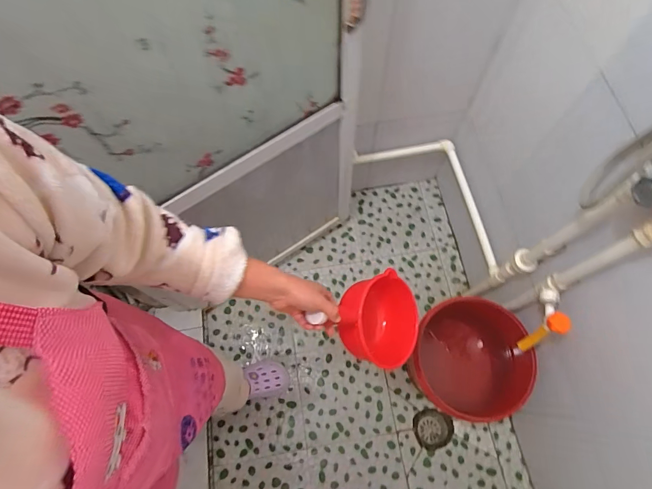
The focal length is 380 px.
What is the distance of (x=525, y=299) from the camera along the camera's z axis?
41.51 inches

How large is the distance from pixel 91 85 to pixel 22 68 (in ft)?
0.243

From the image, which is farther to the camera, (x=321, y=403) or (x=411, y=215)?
(x=411, y=215)

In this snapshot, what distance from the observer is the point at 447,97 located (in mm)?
1143

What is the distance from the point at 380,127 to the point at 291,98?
0.553 meters

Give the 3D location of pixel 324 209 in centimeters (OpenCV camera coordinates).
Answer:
(-0.6, -13.0, 139.8)

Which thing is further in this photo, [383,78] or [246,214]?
[383,78]

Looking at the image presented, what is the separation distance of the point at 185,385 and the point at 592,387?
1268 millimetres

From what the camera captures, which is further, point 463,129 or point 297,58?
point 463,129

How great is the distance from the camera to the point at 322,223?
143.2cm

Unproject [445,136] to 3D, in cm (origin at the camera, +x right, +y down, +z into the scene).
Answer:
(42.7, -38.5, 134.1)

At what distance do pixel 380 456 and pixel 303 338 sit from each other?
0.470 meters

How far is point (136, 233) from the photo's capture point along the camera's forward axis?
39.3 centimetres

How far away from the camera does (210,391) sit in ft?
2.399

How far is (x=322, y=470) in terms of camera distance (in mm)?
1264

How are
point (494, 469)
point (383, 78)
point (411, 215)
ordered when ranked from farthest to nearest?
point (411, 215) > point (494, 469) > point (383, 78)

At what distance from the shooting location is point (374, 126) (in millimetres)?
1248

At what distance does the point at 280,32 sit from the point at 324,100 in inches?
9.07

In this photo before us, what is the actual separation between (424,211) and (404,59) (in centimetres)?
73.3

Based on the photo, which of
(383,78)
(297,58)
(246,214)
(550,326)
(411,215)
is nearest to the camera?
(297,58)

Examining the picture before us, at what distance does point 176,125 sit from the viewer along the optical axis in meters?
0.637

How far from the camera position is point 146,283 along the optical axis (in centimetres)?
47.2

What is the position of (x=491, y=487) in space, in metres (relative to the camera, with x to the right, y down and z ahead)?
(0.534, 0.784, 1.230)
